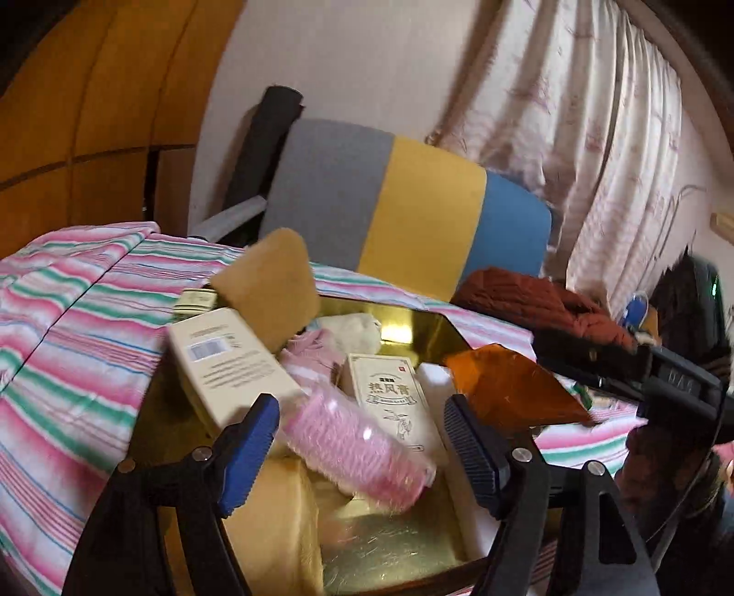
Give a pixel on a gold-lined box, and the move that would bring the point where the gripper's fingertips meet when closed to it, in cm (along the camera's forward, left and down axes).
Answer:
[413, 323], offset (18.8, -6.1, -3.0)

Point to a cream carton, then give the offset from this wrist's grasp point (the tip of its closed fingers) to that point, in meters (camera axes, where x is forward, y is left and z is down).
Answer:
(390, 404), offset (0.040, -0.019, 0.018)

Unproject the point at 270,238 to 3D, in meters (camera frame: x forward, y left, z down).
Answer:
(0.206, 0.070, -0.064)

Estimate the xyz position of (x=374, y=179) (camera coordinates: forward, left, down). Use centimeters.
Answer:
(88.6, -4.8, -48.2)

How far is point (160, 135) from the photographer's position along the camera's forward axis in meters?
0.680

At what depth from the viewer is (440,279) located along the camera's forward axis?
101.7 centimetres

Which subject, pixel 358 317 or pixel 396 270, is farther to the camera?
pixel 396 270

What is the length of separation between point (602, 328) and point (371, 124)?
3.706 feet

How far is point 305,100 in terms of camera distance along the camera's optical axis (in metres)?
0.919

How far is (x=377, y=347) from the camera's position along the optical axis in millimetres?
267

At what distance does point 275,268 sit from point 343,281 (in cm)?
24.3

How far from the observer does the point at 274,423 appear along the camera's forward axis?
0.102 metres

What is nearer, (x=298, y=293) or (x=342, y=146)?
(x=298, y=293)

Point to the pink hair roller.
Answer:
(356, 447)

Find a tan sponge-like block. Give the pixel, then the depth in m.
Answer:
(271, 289), 0.206 m

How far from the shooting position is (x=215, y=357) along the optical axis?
143mm

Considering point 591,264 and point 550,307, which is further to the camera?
point 591,264

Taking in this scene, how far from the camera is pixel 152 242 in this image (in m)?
0.399

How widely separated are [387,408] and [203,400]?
0.107m

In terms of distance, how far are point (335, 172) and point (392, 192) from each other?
212mm

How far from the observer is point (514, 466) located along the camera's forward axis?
0.066 meters
